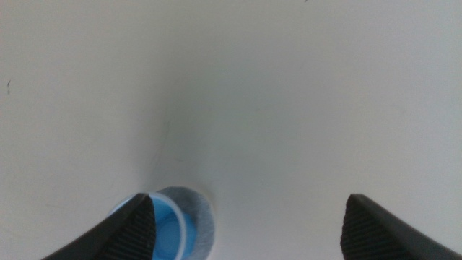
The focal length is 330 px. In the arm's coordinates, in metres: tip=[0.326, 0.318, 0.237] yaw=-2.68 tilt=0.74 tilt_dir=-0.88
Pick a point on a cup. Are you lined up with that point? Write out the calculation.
Cup: at (167, 222)
Spot straight below the gripper: (283, 240)
Offset right in the image ~ -0.113 m
Offset up in the image ~ 0.017 m
Image right, in the arm's axes = (cos(yaw), sin(yaw)) = (cos(-2.68), sin(-2.68)) = (-0.895, -0.445)
Image up, in the arm's axes = (-sin(yaw), cos(yaw)) = (0.445, -0.895)
Move = offset right * image right + offset up * image up = -0.113 * (-0.895, -0.445) + 0.017 * (0.445, -0.895) = (0.109, 0.035) m
Goal = tip + move = (0.326, 0.318) + (0.109, 0.035) = (0.435, 0.353) m
Length of the move = sqrt(0.109**2 + 0.035**2) = 0.114 m
Lined up (within 0.02 m)? 0.114 >= 0.02, so no
